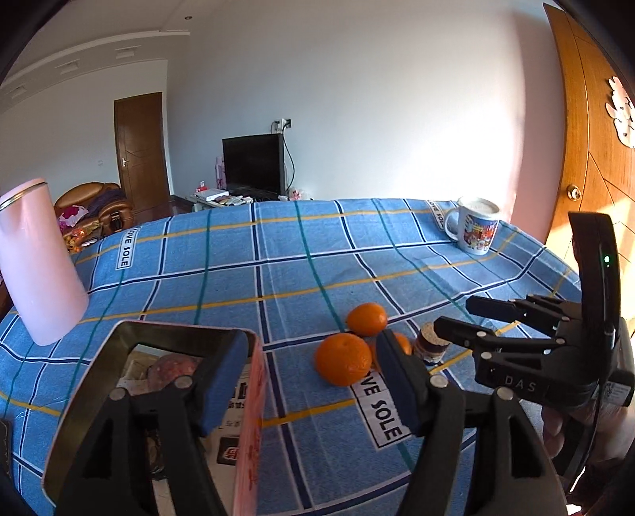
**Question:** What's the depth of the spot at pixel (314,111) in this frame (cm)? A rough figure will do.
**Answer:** About 132 cm.

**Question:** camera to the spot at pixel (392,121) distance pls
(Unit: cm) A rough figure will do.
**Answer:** 104 cm from the camera.

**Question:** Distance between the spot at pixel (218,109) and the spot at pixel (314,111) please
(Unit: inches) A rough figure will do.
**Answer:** About 53 in apart.

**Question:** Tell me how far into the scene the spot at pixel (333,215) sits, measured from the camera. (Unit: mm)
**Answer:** It's 422 mm away.

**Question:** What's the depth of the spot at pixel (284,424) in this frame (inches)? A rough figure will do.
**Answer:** It's roughly 6 in from the lens.

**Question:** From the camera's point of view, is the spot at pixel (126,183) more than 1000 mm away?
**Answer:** Yep

